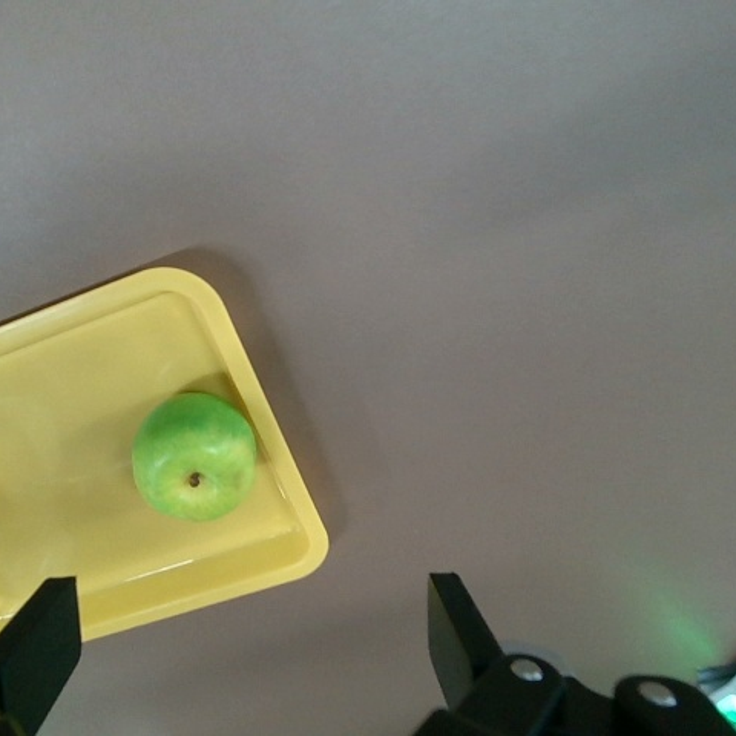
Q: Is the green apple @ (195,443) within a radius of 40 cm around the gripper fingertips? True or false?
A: true
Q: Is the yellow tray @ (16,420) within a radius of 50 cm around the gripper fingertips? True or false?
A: true
